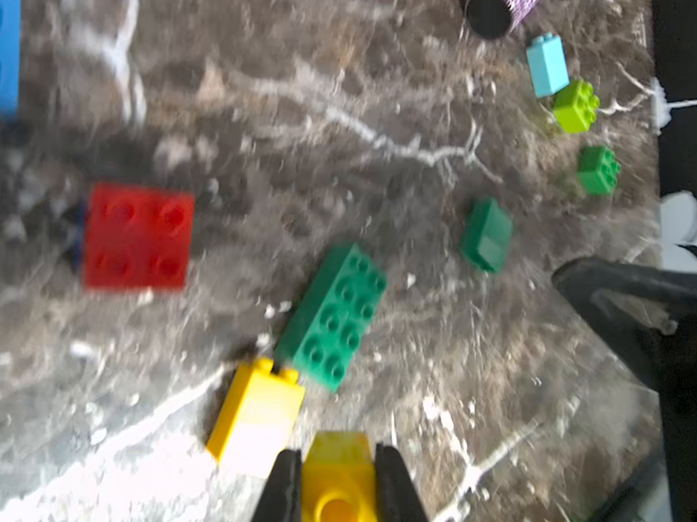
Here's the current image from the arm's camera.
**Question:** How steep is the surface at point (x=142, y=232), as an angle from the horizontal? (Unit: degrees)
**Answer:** 3°

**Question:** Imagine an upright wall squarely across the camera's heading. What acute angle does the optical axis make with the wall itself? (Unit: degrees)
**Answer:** 39°

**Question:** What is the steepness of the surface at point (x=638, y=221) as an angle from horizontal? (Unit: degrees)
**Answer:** 0°

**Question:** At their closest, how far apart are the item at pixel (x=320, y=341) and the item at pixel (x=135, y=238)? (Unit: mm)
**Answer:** 69 millimeters

